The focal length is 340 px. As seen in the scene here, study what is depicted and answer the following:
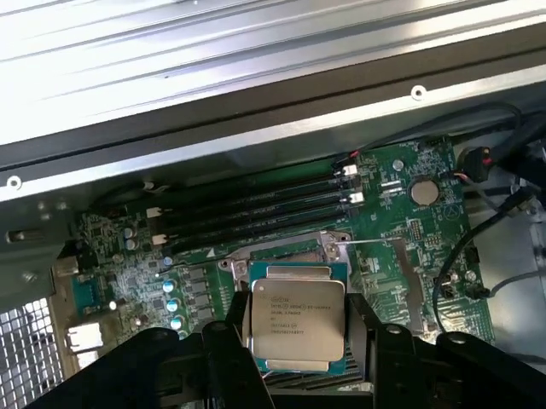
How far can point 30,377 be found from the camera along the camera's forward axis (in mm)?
283

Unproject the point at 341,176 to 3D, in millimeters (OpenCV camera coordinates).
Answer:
(52, -24, 253)

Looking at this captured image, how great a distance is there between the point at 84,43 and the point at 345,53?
8.82 inches

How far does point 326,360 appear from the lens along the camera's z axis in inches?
5.23

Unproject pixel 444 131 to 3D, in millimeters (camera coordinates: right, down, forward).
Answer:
(127, -57, 246)

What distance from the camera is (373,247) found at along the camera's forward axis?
0.258 meters

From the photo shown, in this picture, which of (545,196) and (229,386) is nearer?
(229,386)

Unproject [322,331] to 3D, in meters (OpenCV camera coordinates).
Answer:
(0.020, 0.049, 0.134)

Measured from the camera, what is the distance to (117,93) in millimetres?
285

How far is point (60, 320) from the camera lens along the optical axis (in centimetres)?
23.3

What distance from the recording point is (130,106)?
0.932 ft

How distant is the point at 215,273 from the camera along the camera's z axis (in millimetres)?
261

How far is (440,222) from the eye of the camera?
0.256m

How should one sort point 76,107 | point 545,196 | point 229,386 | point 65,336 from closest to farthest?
point 229,386, point 65,336, point 545,196, point 76,107

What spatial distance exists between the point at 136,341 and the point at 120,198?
0.174 m

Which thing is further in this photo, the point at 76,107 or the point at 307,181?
the point at 76,107

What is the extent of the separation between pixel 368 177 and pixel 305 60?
0.113m

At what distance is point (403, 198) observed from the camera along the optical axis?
257 mm

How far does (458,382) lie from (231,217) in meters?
0.192

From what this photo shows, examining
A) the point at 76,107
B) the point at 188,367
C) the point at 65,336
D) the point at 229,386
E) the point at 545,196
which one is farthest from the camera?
the point at 76,107

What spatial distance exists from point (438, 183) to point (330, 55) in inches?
5.36

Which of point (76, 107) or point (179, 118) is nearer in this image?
point (179, 118)

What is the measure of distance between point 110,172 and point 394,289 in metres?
0.220
